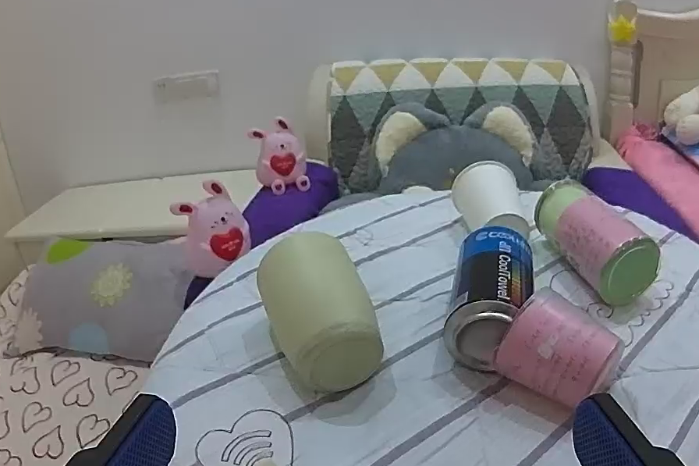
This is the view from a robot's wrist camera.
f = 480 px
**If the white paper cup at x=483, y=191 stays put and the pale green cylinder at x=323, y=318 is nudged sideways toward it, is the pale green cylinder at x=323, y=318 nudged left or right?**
Right

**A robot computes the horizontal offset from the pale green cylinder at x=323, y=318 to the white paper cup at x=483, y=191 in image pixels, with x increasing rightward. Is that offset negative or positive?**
Positive

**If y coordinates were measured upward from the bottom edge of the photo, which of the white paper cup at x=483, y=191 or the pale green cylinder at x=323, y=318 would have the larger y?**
The white paper cup

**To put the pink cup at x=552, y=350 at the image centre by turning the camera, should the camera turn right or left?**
Right

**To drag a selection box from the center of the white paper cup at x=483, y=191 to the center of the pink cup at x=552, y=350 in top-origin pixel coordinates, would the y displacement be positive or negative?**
Positive

